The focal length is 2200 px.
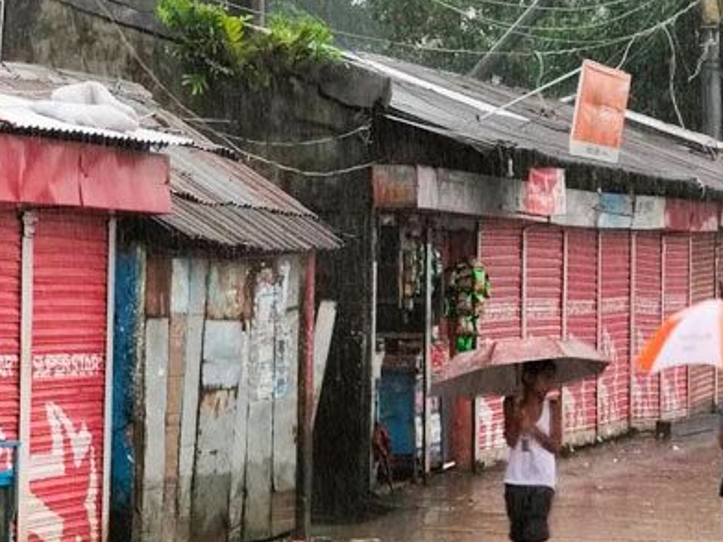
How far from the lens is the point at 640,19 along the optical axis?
4005 cm

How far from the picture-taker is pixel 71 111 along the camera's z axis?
41.6 ft

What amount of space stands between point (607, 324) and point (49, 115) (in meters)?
13.8

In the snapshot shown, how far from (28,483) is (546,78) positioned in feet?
97.7

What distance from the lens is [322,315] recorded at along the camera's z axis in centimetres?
1806

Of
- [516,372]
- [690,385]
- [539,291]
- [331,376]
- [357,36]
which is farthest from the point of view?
[357,36]

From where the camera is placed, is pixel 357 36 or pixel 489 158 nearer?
pixel 489 158

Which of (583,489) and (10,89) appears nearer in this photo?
(10,89)

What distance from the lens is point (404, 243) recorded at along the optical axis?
19295 mm

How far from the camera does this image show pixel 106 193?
42.4 ft

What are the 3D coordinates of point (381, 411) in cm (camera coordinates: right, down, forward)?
(18, 126, 1981)

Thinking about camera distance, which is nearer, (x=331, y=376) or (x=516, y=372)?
(x=516, y=372)

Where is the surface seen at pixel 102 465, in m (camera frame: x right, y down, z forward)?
(-1.58, 1.20, 13.71)

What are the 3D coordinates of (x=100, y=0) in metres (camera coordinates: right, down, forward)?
(-2.00, -2.08, 17.35)

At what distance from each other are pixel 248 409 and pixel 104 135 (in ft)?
10.8

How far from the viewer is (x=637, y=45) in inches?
1559

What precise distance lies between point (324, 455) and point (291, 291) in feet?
8.72

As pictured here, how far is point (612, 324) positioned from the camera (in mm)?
25633

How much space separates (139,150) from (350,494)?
5.45 metres

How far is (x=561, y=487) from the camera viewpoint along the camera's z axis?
786 inches

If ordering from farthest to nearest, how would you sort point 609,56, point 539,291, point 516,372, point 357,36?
point 357,36, point 609,56, point 539,291, point 516,372

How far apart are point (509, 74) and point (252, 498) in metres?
29.8

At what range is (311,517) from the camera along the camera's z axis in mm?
17620
